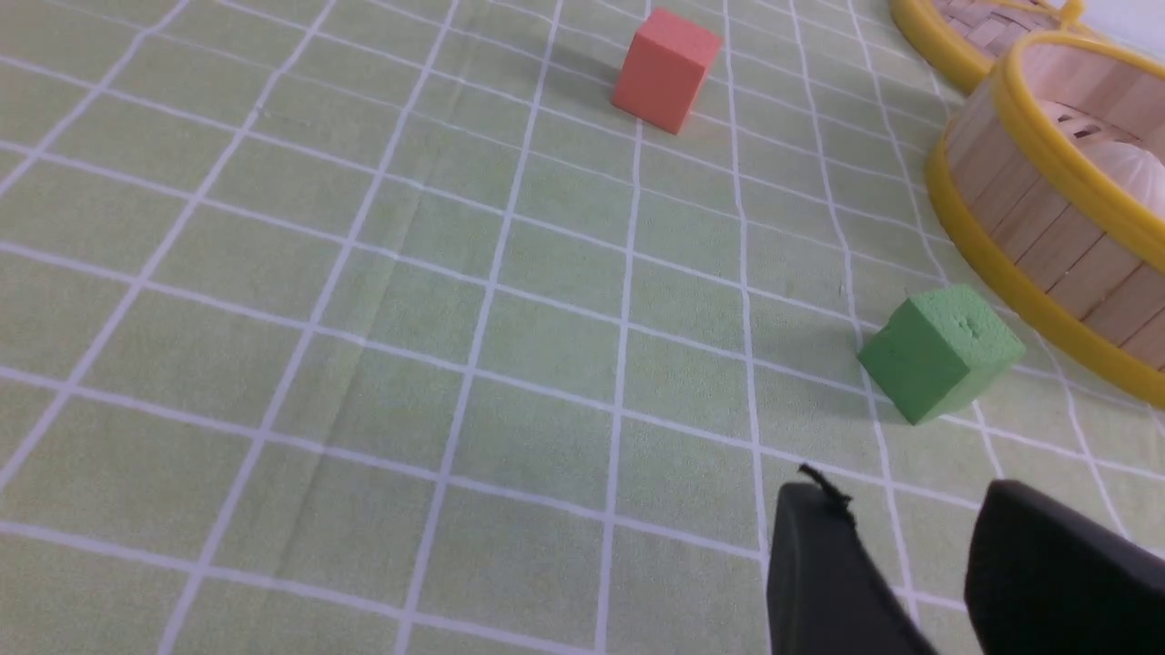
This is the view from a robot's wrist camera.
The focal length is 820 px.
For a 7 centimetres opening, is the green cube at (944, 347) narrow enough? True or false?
True
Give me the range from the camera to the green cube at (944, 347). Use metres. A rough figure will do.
0.28 metres
